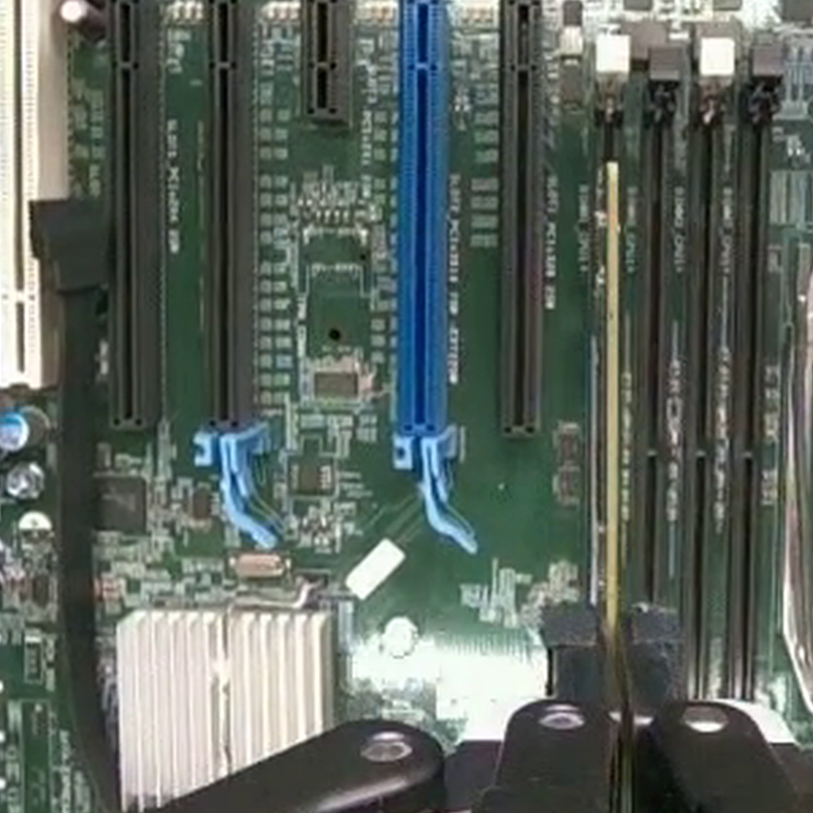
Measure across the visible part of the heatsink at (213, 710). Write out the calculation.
Physical size ≈ 4.6 cm
Opposite edges: (117, 710), (334, 710)
Size in pixels = 334 - 117 = 217 px
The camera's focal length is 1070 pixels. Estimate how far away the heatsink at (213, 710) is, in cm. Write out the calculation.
Depth = focal length · physical size / size in pixels = 1070 · 4.6 / 217 = 22.7 cm
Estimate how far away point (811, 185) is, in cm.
22.7
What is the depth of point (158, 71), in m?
0.23
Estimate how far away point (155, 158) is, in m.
0.23
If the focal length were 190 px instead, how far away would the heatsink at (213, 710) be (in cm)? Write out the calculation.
Depth = focal length · physical size / size in pixels = 190 · 4.6 / 217 = 4.0 cm
